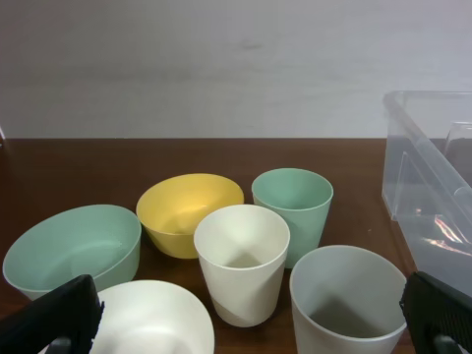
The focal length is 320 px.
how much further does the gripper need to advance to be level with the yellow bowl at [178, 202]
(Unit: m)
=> 0.285 m.
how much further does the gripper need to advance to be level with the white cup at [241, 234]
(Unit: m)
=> 0.174 m.
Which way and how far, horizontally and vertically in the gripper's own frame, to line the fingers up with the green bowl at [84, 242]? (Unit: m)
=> Left 0.191 m, then down 0.149 m.
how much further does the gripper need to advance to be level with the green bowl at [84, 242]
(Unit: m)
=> 0.217 m.
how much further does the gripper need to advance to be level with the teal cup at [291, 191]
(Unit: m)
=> 0.239 m.
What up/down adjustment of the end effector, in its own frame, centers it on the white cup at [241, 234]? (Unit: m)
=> Down 0.106 m.
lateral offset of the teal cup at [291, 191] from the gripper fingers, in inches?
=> Right 1.6 in.
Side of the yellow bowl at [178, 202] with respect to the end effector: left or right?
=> Left.
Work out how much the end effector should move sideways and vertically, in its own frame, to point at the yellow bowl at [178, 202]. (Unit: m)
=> Left 0.098 m, then down 0.136 m.
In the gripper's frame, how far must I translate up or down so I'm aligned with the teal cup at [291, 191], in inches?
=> Down 3.8 in.
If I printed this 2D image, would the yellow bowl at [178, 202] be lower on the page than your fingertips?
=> No.
